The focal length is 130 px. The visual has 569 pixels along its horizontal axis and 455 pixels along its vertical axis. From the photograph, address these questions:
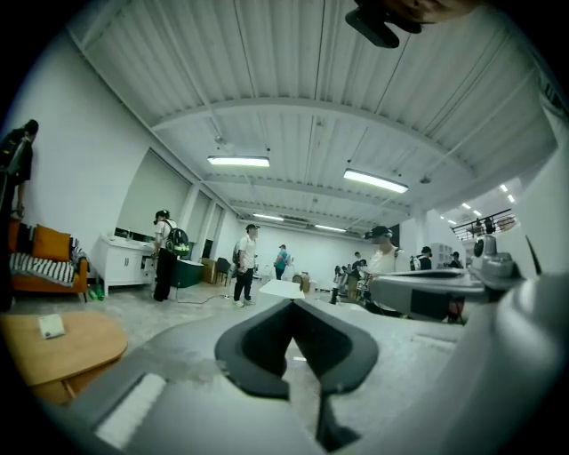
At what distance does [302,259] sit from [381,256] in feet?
11.93

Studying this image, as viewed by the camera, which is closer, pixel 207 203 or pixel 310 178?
pixel 310 178

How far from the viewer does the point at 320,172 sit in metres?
2.56

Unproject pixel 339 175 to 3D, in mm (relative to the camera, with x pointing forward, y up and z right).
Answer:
(2513, 1126, 1036)

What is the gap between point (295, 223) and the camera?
489.4 cm

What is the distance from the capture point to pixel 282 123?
160.6 centimetres

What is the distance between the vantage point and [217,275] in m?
3.65

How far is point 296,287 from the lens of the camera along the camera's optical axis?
8.835 ft

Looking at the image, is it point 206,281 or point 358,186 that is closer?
point 358,186

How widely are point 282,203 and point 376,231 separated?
3.44 m

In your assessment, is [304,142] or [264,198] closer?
[304,142]

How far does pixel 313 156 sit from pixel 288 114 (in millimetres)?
880

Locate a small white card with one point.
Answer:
(51, 326)

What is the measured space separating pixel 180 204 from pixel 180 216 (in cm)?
30.2

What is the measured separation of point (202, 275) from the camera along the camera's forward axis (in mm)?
3398

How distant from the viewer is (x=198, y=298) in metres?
2.24

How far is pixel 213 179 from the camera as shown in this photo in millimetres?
3236

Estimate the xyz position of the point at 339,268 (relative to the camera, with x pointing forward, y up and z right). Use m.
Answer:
(4.518, -1.347, 1.818)
